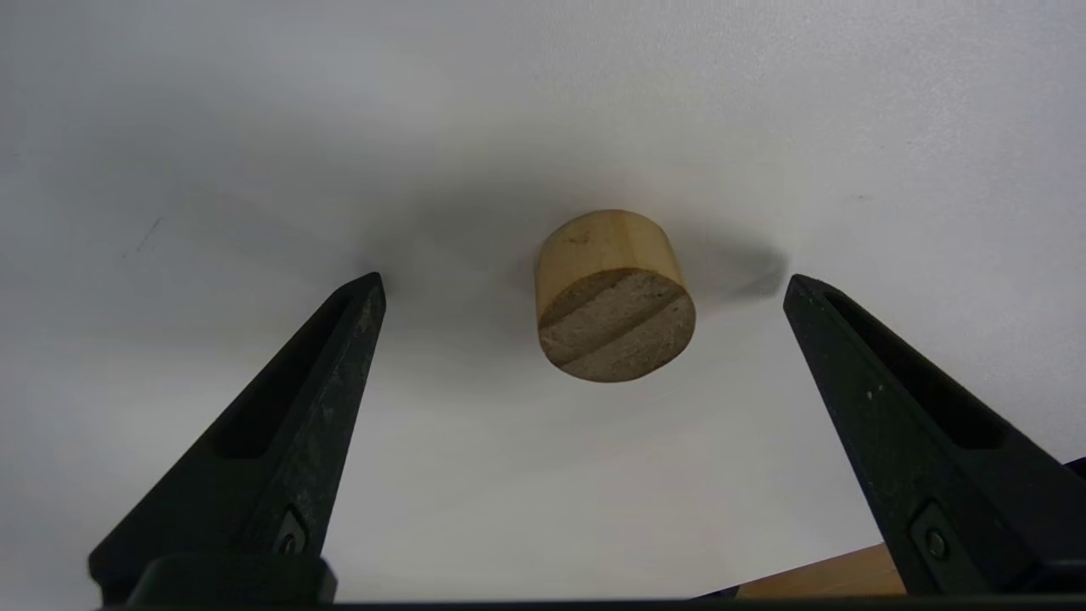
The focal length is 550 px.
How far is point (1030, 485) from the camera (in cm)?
7.0
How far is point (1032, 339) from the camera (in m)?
0.15
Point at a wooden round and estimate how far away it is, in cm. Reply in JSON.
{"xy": [612, 298], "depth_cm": 10.6}
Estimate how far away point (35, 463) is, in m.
0.17
